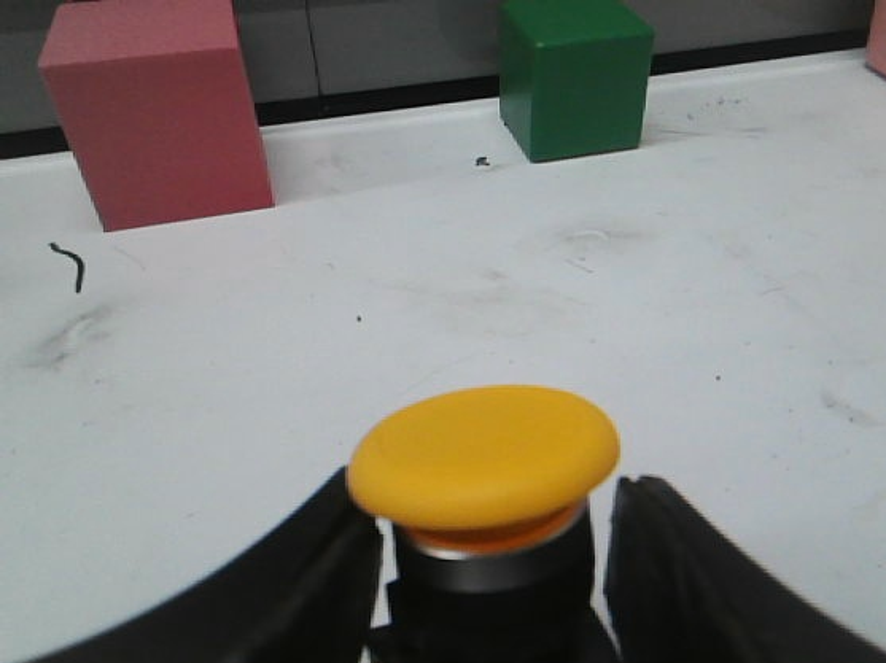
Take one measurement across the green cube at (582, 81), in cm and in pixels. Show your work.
True size ~ 6.0 cm
Endpoints: (501, 81), (646, 81)
Apparent size = 646 - 501 = 145 px
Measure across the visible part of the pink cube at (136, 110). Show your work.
True size ~ 5.8 cm
Endpoints: (63, 124), (249, 90)
Apparent size = sqrt((249 - 63)**2 + (124 - 90)**2) = 189 px
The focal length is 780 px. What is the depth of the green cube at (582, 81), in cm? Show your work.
Distance from the camera = focal length * true size / apparent size = 780 * 6.0 / 145 = 32.3 cm
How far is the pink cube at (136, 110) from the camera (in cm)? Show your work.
Distance from the camera = focal length * true size / apparent size = 780 * 5.8 / 189 = 23.9 cm
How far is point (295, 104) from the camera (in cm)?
34.7
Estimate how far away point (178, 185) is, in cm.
27.5
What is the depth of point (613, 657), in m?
0.108
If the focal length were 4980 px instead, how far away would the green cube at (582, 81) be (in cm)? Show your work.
Distance from the camera = focal length * true size / apparent size = 4980 * 6.0 / 145 = 206.1 cm
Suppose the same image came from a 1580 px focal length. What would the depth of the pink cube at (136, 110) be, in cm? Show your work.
Distance from the camera = focal length * true size / apparent size = 1580 * 5.8 / 189 = 48.5 cm
